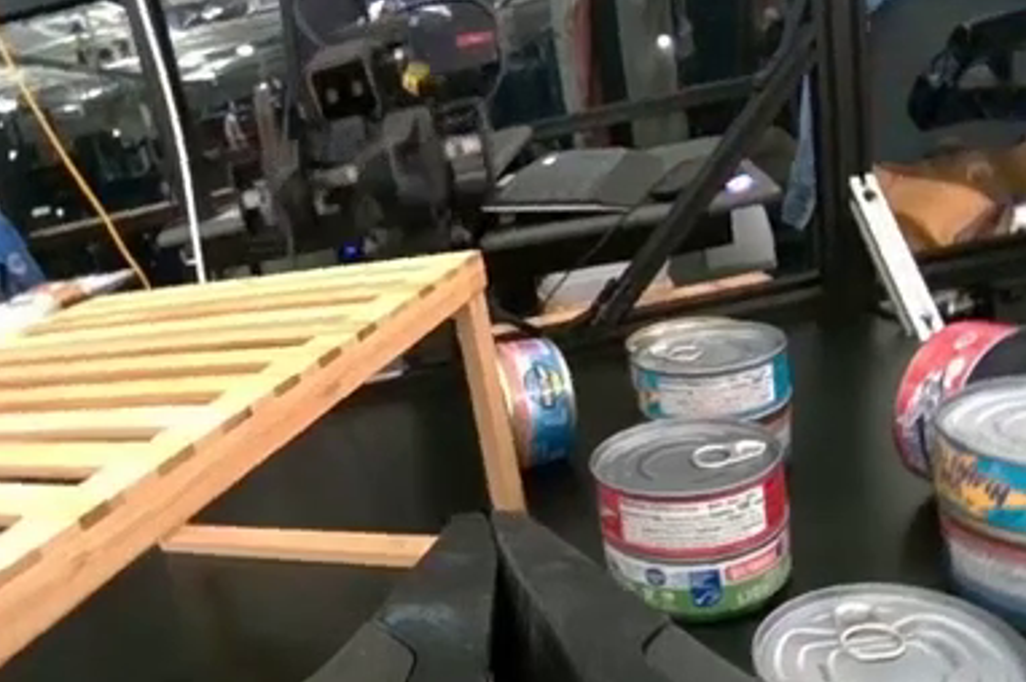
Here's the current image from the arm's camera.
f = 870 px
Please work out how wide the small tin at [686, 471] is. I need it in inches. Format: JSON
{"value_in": 3.1}
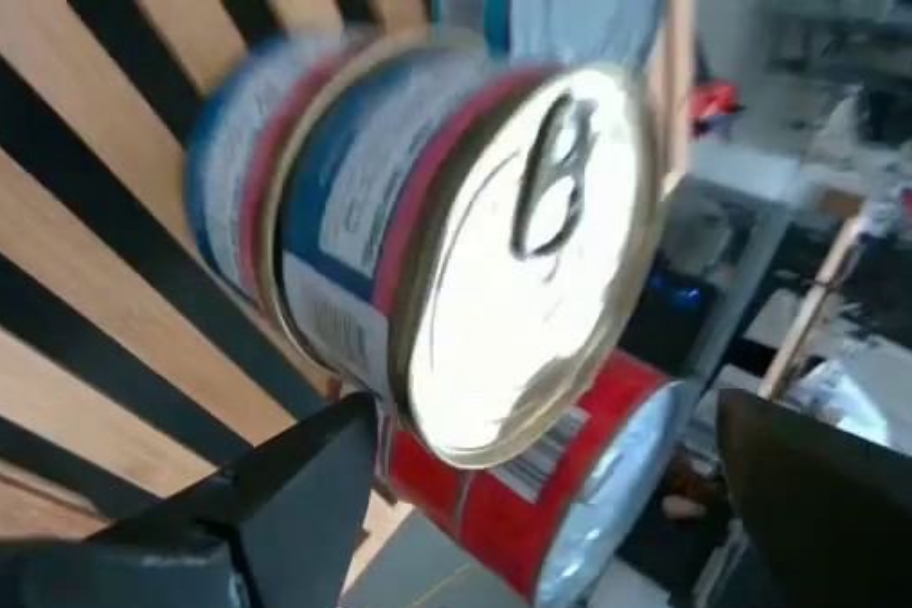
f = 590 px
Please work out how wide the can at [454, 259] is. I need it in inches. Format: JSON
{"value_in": 2.6}
